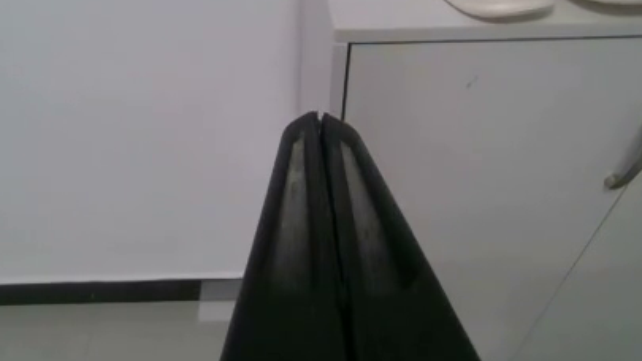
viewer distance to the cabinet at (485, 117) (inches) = 12.6
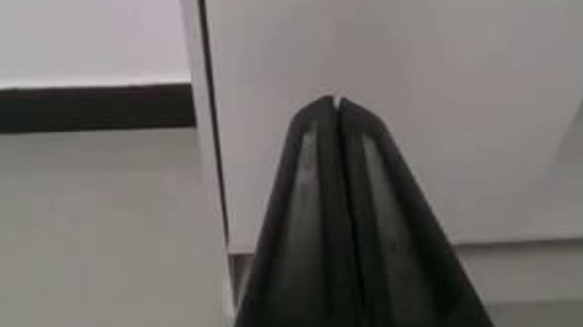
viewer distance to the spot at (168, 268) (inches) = 22.7
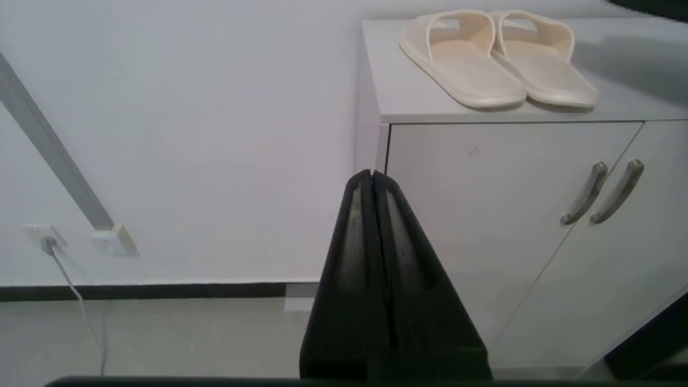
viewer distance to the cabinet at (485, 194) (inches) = 13.0
